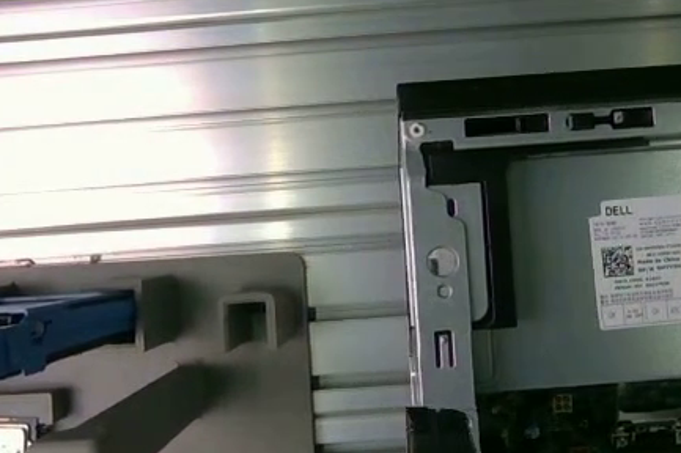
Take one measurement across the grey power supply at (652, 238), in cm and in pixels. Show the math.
True span ≈ 9.7 cm
Edge pixels: (643, 82), (661, 378)
Span in pixels = √((661 - 643)² + (378 - 82)²) = 297 px
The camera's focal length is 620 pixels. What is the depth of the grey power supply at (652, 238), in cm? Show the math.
Depth = focal length · true span / span in pixels = 620 · 9.7 / 297 = 20.2 cm
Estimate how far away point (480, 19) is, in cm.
37.1
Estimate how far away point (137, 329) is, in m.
0.321
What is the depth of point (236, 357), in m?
0.358
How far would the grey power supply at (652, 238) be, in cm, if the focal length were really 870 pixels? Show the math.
Depth = focal length · true span / span in pixels = 870 · 9.7 / 297 = 28.4 cm
